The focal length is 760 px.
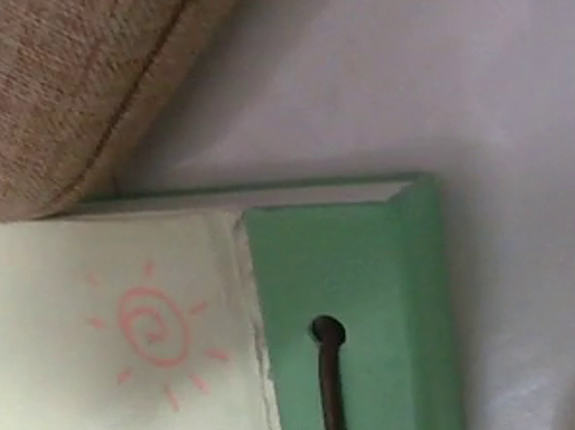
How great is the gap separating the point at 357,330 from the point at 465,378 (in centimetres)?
2.0

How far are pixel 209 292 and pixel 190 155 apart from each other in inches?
0.83

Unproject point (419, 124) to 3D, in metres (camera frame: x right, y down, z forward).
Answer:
(0.016, -0.011, 0.092)

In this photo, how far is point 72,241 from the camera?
0.329 ft

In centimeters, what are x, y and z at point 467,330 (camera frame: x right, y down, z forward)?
(2.3, 1.5, 9.7)

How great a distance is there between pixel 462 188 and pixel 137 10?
0.140 feet

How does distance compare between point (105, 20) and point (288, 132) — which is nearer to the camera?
point (105, 20)

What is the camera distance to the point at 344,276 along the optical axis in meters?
0.088

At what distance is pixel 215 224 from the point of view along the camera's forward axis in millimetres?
94

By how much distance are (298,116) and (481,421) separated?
4.7 cm

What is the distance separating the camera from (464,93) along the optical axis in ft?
0.293

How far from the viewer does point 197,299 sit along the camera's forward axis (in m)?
0.097

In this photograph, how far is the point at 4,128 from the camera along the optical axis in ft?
0.283

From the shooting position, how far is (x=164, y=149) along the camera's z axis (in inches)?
4.24

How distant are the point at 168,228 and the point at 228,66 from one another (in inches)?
0.90

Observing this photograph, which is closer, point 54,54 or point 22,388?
point 54,54

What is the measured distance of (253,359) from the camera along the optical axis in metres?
0.096

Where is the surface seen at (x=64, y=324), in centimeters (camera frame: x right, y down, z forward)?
(-3.1, 1.5, 10.5)

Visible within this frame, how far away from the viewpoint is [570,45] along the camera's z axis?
8.4 cm

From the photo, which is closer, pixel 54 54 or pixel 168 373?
pixel 54 54
